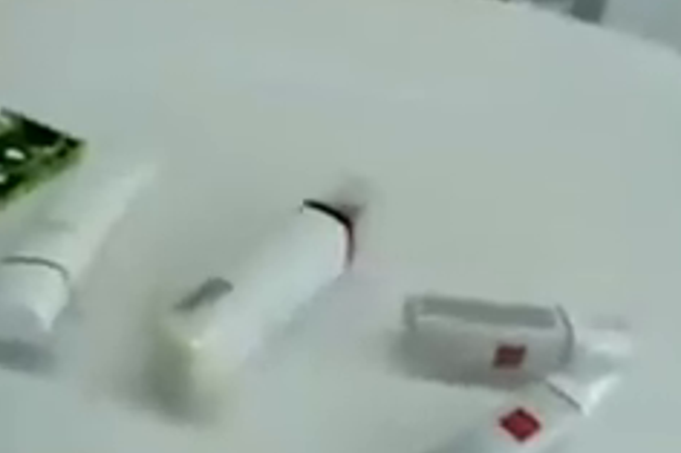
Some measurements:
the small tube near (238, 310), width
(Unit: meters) The width across the small tube near (238, 310) works out to 0.037 meters.
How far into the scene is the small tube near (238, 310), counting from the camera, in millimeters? From where the picture was taken, the small tube near (238, 310) is about 261 millimeters away.
